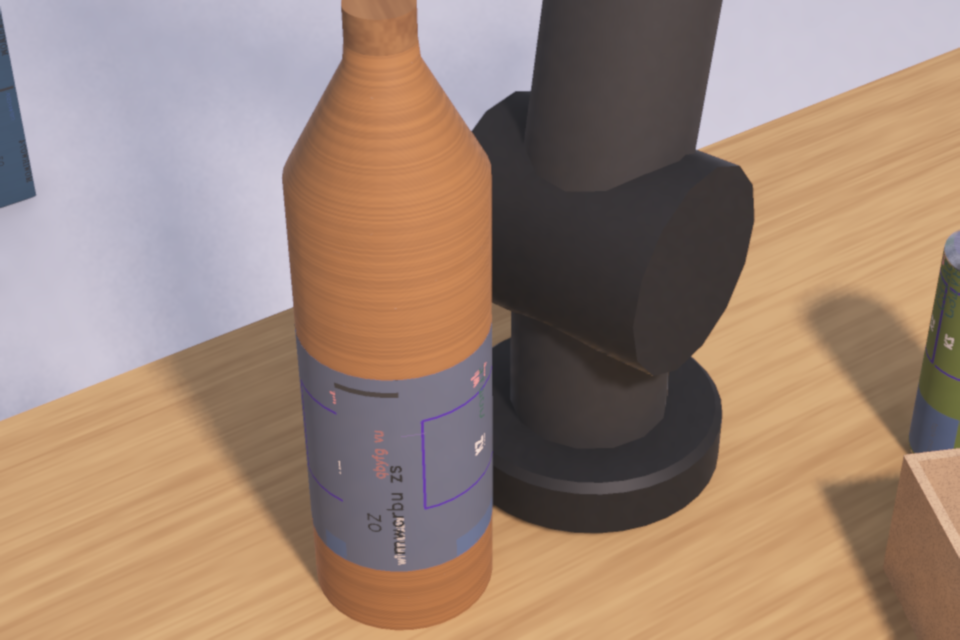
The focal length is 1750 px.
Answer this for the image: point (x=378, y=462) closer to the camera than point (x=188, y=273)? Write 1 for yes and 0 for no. 1
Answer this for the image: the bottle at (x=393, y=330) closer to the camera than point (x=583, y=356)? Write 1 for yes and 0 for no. 1
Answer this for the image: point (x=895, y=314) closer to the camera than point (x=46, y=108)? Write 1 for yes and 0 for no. 1
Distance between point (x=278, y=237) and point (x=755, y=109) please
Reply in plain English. From point (x=278, y=237) to point (x=755, y=109) it is 73 cm.
